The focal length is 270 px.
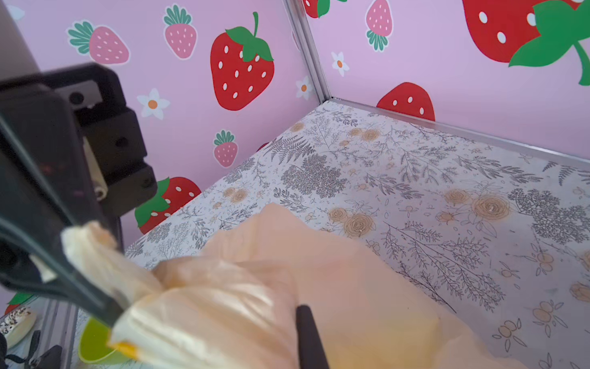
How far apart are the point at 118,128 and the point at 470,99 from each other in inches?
20.16

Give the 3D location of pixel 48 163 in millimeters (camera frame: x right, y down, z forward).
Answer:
(-78, -6, 86)

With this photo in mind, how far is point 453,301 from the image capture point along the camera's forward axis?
29.5 centimetres

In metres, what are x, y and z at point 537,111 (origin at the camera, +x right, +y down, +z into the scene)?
(0.348, -0.098, 0.378)

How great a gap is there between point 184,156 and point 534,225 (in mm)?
674

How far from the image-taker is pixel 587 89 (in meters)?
0.320

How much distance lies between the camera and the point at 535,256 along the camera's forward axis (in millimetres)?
294

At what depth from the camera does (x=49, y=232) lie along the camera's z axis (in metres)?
0.078

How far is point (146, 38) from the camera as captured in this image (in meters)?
0.552

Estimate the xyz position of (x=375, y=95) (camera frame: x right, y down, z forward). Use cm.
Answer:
(19.5, -20.3, 63.8)

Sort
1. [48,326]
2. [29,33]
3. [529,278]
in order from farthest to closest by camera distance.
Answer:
[48,326] → [29,33] → [529,278]

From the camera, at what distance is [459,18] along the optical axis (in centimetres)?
39.2

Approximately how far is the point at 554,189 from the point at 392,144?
238 millimetres

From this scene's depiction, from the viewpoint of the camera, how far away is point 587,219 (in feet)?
0.977

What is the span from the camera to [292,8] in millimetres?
662

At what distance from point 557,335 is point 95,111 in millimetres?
386

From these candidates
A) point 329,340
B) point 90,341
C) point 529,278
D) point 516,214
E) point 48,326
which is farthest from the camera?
point 48,326

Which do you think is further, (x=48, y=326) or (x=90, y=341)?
(x=48, y=326)

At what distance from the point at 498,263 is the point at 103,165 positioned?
37.5 cm

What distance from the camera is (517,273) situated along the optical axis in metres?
0.290

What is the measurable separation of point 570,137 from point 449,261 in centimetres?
24.3

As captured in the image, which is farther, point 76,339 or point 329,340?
point 76,339

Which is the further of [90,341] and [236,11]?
[236,11]
